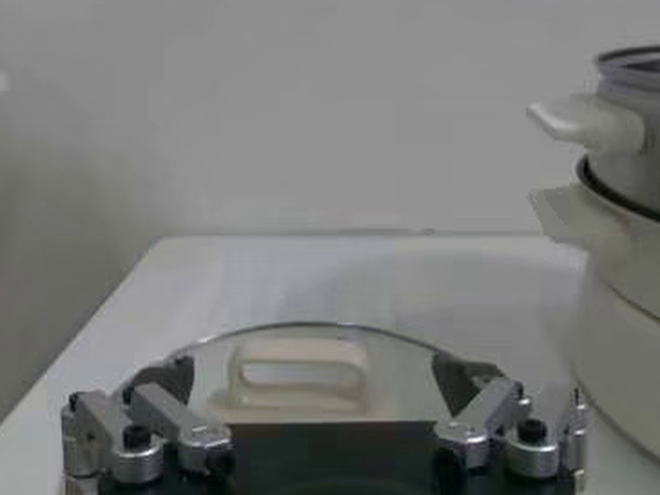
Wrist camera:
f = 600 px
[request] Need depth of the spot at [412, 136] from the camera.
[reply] Looks like 66.4 cm.
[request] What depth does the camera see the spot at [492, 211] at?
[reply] It's 69.2 cm away.
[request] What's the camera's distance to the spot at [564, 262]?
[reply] Its depth is about 62.5 cm.
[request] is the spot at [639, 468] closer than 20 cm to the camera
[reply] Nope.
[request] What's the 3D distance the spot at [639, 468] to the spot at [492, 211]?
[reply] Approximately 37.4 cm.
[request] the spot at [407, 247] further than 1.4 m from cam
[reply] Nope.
